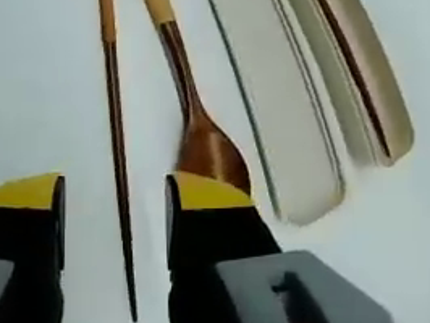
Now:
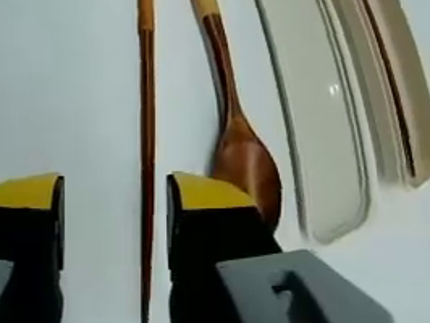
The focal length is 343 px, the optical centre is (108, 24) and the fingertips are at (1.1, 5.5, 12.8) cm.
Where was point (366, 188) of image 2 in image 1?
[338, 170]
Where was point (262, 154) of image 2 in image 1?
[226, 145]
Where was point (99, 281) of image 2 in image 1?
[88, 279]
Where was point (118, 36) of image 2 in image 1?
[84, 49]
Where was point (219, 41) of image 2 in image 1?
[176, 45]
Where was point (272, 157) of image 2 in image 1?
[237, 147]
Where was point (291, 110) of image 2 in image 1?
[253, 102]
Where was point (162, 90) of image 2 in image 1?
[127, 96]
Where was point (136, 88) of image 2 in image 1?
[103, 95]
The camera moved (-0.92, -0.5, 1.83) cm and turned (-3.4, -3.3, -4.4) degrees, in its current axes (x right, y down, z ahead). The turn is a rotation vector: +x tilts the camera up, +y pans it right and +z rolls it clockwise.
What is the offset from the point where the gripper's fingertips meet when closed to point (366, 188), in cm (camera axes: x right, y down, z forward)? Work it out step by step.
In image 1: (338, 170)
Lens distortion: too large to triangulate
Depth by eye ~ 15.6 cm
Right of the camera ~ 16.7 cm
Down from the camera ~ 10.7 cm
Offset = (right, down, depth) - fingertips = (16.7, 10.7, 15.6) - (1.1, 5.5, 12.8) = (15.6, 5.2, 2.8) cm
Between the fingers? no
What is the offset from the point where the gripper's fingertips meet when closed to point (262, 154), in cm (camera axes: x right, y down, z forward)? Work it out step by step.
In image 1: (226, 145)
Lens distortion: too large to triangulate
Depth by eye ~ 15.8 cm
Right of the camera ~ 8.1 cm
Down from the camera ~ 6.9 cm
Offset = (right, down, depth) - fingertips = (8.1, 6.9, 15.8) - (1.1, 5.5, 12.8) = (7.0, 1.4, 3.0) cm
Between the fingers? no
